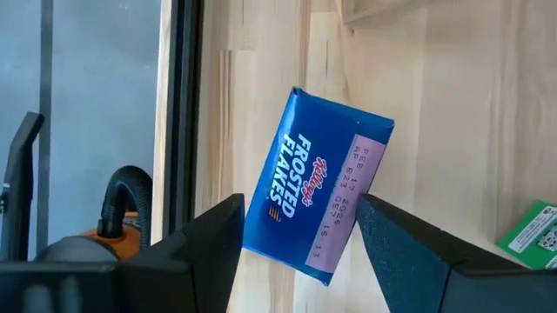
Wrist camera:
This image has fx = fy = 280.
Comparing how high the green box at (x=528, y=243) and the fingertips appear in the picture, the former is lower.
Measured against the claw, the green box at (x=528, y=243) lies right.
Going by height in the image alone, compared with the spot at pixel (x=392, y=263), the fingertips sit higher.
